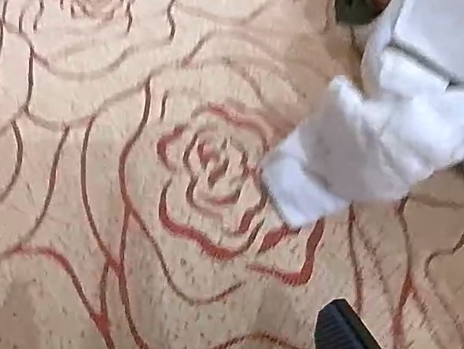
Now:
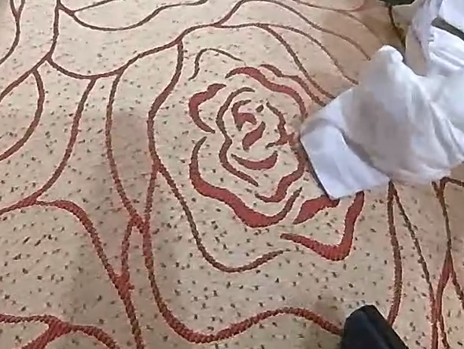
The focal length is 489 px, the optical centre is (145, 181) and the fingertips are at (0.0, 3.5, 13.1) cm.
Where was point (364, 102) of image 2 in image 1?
[319, 133]
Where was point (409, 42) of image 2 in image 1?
[364, 68]
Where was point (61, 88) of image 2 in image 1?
[38, 139]
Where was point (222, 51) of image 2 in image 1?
[188, 90]
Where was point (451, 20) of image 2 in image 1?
[405, 42]
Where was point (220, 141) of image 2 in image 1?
[187, 180]
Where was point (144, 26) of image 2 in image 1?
[113, 70]
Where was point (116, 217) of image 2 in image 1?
[93, 259]
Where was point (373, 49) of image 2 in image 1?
[331, 76]
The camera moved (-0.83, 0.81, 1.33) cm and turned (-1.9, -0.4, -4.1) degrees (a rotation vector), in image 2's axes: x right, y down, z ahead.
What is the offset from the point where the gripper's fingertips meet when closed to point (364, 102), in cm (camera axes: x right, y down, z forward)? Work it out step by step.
Match in image 1: (319, 133)
Lens distortion: too large to triangulate
Depth ≈ 13.9 cm
Right of the camera ≈ 6.8 cm
Down from the camera ≈ -2.5 cm
Offset = (right, down, depth) - fingertips = (6.8, -2.5, 13.9) - (0.0, 3.5, 13.1) = (6.8, -6.0, 0.8) cm
Between the fingers? no
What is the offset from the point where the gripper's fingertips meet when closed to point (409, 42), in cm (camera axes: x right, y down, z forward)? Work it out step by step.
Match in image 1: (364, 68)
Lens distortion: too large to triangulate
Depth ≈ 15.3 cm
Right of the camera ≈ 9.6 cm
Down from the camera ≈ -5.0 cm
Offset = (right, down, depth) - fingertips = (9.6, -5.0, 15.3) - (0.0, 3.5, 13.1) = (9.6, -8.5, 2.2) cm
Between the fingers? no
